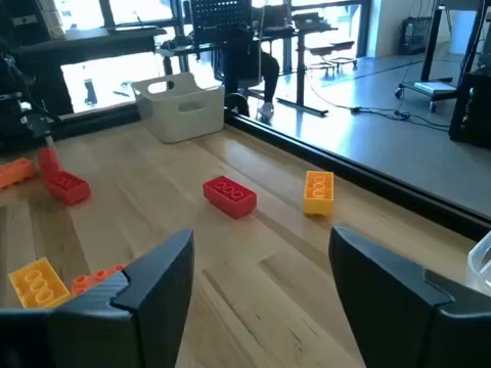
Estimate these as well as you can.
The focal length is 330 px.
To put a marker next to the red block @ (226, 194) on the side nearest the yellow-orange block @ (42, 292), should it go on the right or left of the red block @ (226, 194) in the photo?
Left.
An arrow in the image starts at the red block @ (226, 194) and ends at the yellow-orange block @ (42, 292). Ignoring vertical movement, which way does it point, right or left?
Left.
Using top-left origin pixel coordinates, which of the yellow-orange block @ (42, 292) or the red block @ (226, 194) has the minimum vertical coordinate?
The red block.
